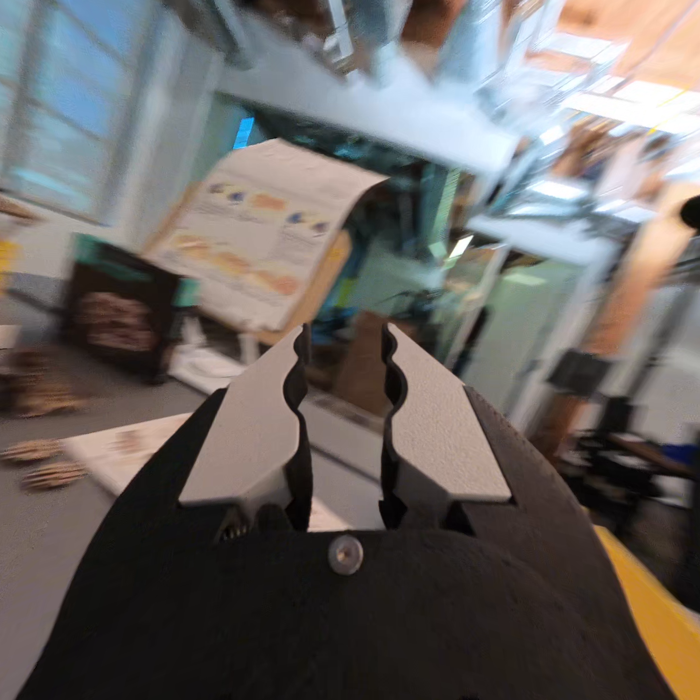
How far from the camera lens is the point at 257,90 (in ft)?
9.291

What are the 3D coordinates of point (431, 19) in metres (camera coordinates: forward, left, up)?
(2.484, -0.686, 2.798)

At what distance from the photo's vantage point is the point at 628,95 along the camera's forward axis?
208.1 centimetres

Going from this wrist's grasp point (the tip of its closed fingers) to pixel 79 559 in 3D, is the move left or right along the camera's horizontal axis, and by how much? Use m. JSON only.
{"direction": "left", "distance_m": 0.181}

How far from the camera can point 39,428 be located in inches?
11.34

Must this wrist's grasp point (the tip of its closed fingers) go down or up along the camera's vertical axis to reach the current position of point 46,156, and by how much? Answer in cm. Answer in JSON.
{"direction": "up", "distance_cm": 152.7}

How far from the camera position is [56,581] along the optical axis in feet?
0.598

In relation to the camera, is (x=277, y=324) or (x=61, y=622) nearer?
(x=61, y=622)

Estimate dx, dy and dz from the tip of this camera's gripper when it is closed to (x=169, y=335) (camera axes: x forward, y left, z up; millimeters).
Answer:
(269, 258, 7)

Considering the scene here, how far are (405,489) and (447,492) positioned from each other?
0.46 inches

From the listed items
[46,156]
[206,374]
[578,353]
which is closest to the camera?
[206,374]

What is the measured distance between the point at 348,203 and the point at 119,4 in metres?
3.651

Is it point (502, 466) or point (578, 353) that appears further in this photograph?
point (578, 353)

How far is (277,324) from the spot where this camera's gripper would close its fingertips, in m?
0.332

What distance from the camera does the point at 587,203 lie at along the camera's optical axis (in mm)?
2826

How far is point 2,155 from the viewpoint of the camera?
211.9 centimetres

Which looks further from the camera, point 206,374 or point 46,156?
point 46,156

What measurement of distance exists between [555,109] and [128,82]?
358.5 cm

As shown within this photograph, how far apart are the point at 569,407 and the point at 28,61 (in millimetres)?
4832

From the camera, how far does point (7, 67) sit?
198.9 cm

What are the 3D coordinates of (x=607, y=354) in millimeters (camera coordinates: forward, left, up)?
(2358, -2068, -34)

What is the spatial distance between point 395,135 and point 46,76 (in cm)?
268.3

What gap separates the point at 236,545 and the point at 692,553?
104.4 cm

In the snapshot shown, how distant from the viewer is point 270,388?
0.092 metres

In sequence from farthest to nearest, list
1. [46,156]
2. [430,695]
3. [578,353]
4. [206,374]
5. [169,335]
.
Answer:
[46,156] > [578,353] > [206,374] > [169,335] > [430,695]

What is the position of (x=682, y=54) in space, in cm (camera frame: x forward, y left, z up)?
(210.2, -238.1, 211.5)

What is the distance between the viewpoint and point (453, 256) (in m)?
4.550
